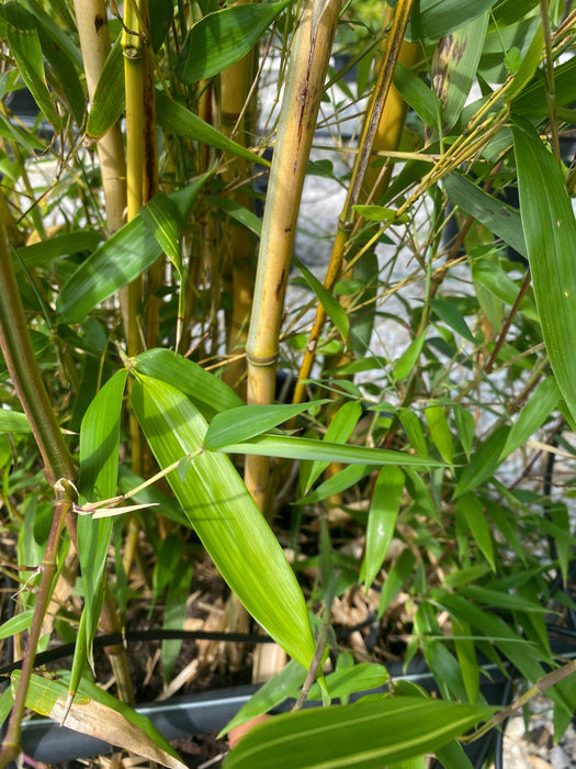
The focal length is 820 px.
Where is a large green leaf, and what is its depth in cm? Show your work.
Position in the image: (96, 491)
Opposite edges: (74, 689), (117, 372)
Size in the image = sqrt((117 - 74)**2 + (689 - 372)**2) = 320 px
Physical size ~ 17.2 cm
Distance from the camera = focal length * physical size / size in the image = 820 * 17.2 / 320 = 44.1 cm
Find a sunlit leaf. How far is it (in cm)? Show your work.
Position in the image: (224, 515)
Opposite edges: (140, 375), (309, 662)
Size in the image = sqrt((309 - 140)**2 + (662 - 375)**2) = 333 px
Physical size ~ 17.8 cm
Distance from the camera = focal length * physical size / size in the image = 820 * 17.8 / 333 = 43.8 cm
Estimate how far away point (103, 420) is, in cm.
44.8
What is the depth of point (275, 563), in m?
0.431
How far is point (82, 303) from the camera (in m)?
0.531
